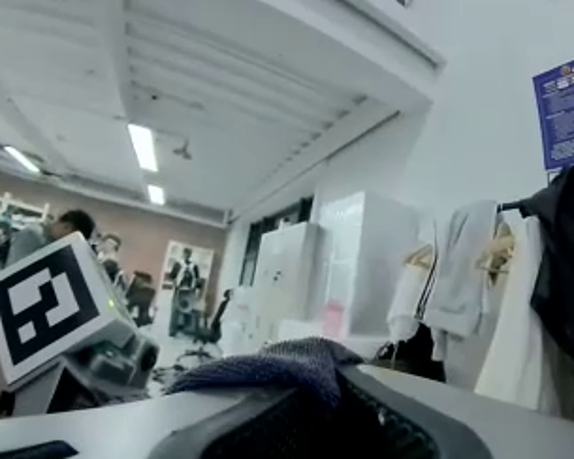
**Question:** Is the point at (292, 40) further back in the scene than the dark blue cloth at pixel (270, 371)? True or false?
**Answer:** true

